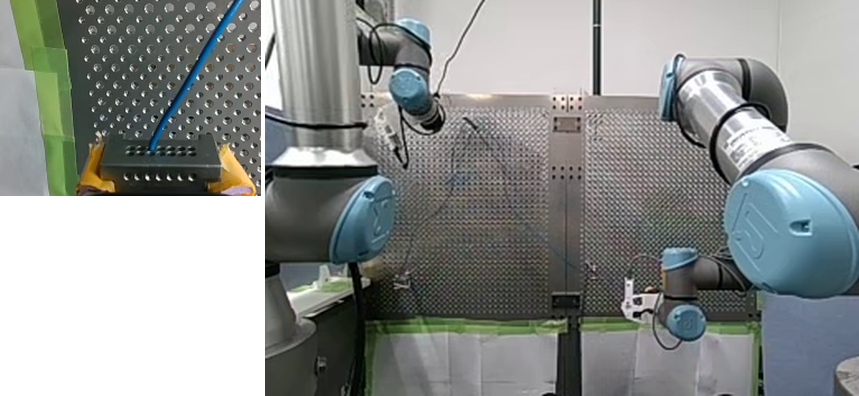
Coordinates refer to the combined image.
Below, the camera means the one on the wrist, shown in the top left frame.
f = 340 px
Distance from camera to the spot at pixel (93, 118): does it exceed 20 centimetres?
yes
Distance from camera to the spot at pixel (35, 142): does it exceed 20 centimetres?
yes
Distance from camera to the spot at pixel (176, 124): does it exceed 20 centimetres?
yes
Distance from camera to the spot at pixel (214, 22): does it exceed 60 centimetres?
no
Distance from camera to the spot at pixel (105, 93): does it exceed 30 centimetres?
yes
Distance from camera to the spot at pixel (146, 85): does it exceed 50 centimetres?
no
